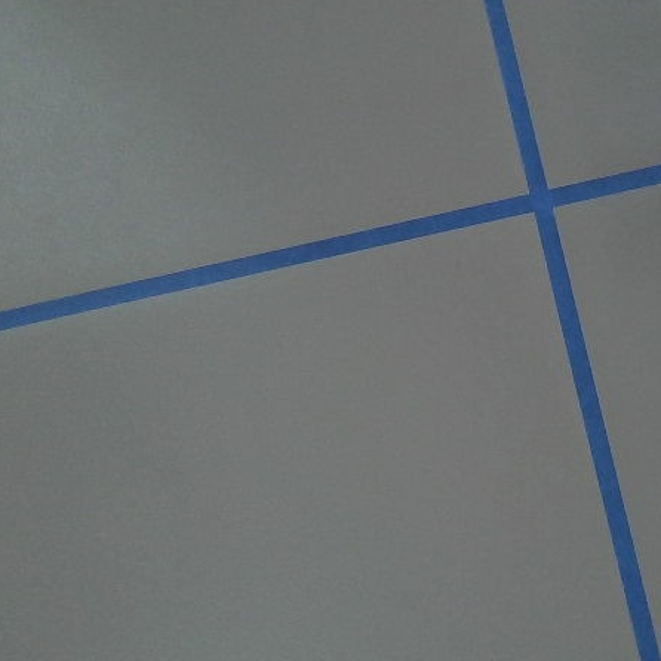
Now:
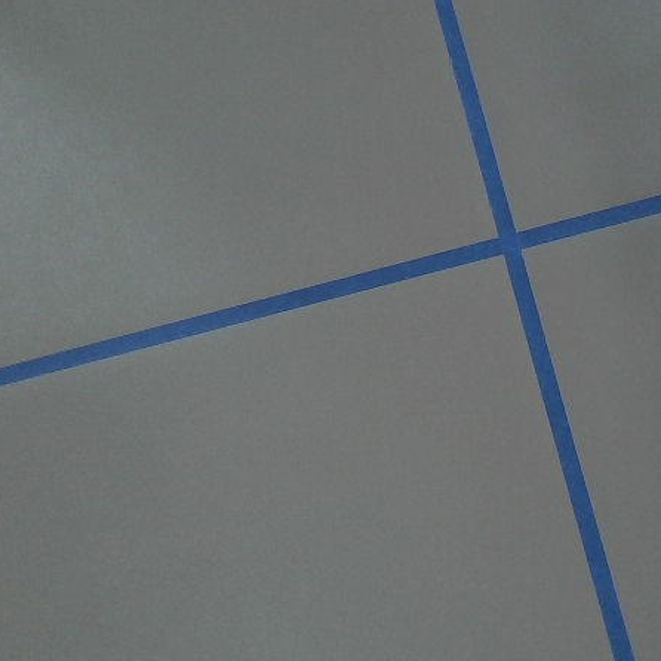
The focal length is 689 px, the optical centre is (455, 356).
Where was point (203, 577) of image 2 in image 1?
[209, 537]
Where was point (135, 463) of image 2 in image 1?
[141, 416]
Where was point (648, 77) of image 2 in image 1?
out of view
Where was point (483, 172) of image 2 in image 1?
[516, 125]
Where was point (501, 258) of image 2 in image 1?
[532, 216]
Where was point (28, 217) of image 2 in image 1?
[34, 154]
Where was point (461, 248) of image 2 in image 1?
[490, 203]
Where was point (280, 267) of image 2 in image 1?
[299, 217]
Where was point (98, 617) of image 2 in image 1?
[97, 575]
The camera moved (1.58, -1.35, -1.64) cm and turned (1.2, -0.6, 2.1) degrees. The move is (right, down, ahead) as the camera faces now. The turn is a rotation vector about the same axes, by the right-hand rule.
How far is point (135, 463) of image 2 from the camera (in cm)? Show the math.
Same point in image 1: (141, 416)
Lens distortion: small
Corrected for the turn = (141, 416) rotated by (-1.2, 0.6, -2.1) degrees = (152, 442)
Disparity in y = 442 − 463 = -21 px
Pixels from centre = 442 − 356 = 86 px
Depth = (focal length × move down − pixels from centre × move ahead) ÷ disparity = (689 × (-1.35) − 86 × (-1.64)) ÷ (-21) = (-930.15 − (-141.04)) ÷ (-21) = -789.11 ÷ (-21) = 37.6 cm
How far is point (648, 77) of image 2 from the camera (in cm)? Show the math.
Same point in image 1: out of view, so can't triangulate
Depth by eye ≈ 38.8 cm
